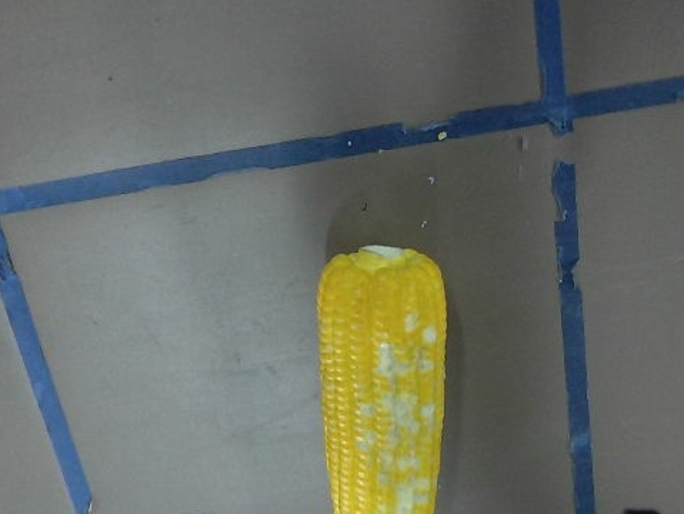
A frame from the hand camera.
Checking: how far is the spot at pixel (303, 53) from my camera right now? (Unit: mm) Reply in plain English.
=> From the lens, the spot at pixel (303, 53) is about 241mm away.
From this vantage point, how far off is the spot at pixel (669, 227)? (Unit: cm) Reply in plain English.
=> Seen from the camera, the spot at pixel (669, 227) lies at a depth of 25.8cm.
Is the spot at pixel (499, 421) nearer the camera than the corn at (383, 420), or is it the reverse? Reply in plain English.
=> In this photo, of the spot at pixel (499, 421) and the corn at (383, 420), the one closer to the camera is the corn at (383, 420).
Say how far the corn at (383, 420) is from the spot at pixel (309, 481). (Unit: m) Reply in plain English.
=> The straight-line distance between the corn at (383, 420) and the spot at pixel (309, 481) is 0.073m.
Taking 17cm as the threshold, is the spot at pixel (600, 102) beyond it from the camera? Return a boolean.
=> True
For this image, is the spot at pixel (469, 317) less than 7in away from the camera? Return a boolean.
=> False
